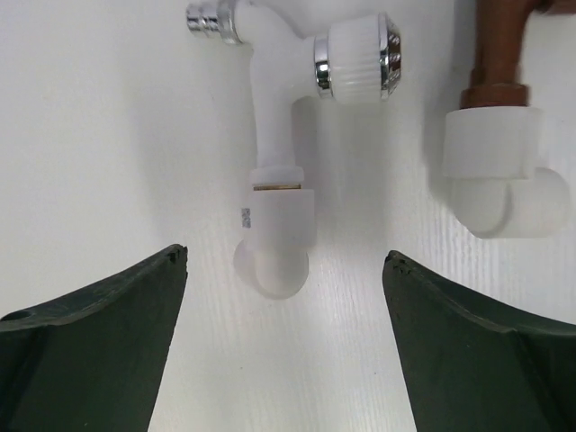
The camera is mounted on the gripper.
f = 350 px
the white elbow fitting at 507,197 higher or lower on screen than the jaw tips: higher
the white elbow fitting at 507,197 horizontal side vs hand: right
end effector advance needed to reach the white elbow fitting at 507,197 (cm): 1.7
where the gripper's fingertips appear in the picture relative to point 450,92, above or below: below
